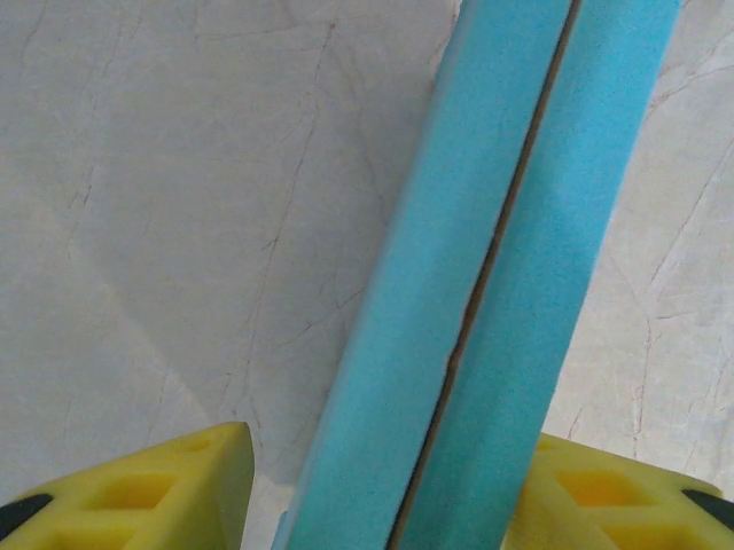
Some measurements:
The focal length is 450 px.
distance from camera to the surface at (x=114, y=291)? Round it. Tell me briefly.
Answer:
From the lens, the surface at (x=114, y=291) is about 0.19 meters away.
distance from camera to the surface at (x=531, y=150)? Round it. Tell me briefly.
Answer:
From the lens, the surface at (x=531, y=150) is about 0.06 meters away.
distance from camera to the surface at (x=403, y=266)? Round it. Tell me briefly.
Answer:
From the lens, the surface at (x=403, y=266) is about 0.06 meters away.
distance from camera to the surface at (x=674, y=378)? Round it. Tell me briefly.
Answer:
From the lens, the surface at (x=674, y=378) is about 0.21 meters away.
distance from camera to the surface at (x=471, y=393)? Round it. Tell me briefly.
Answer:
From the lens, the surface at (x=471, y=393) is about 0.07 meters away.
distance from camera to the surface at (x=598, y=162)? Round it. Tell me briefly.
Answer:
From the lens, the surface at (x=598, y=162) is about 0.06 meters away.
